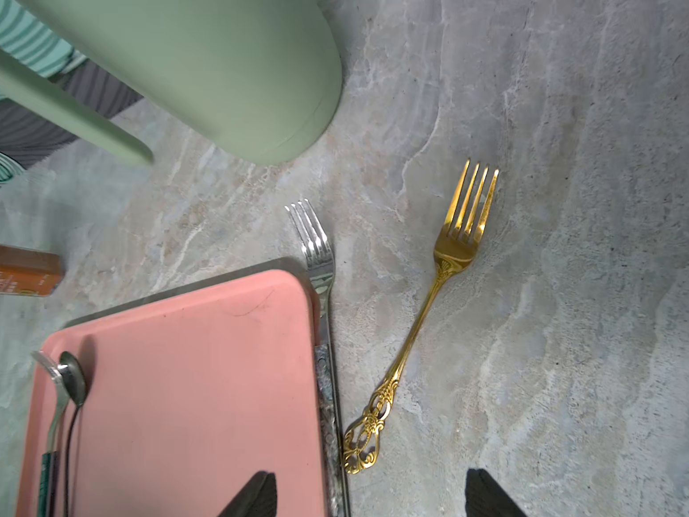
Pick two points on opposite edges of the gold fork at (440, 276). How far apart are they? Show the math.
Actual span ≈ 21.1 cm
Edge pixels: (353, 473), (488, 169)
Span in pixels = √((488 − 353)² + (473 − 169)²) = 333 px
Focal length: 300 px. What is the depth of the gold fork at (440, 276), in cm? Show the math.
Depth = focal length × actual span / span in pixels = 300 × 21.1 / 333 = 19.0 cm
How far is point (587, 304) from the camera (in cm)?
16.7
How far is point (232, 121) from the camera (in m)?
0.197
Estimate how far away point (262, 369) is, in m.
0.239
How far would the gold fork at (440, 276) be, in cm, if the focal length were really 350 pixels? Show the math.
Depth = focal length × actual span / span in pixels = 350 × 21.1 / 333 = 22.2 cm
